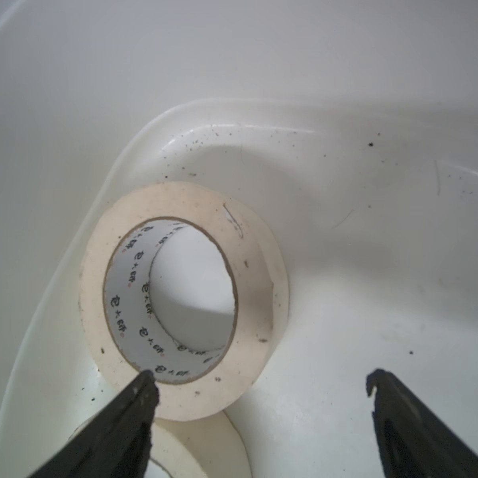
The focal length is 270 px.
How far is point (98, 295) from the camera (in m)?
0.149
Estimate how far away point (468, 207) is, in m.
0.137
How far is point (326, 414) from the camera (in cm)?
15.7
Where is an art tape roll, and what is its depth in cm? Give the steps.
Location: (202, 379)
Endpoints: (87, 246), (270, 351)
Span in pixels = sqrt((270 - 87)**2 + (351 - 246)**2) = 211 px
Actual span ~ 11.2 cm
Depth = focal length * actual span / span in pixels = 270 * 11.2 / 211 = 14.3 cm
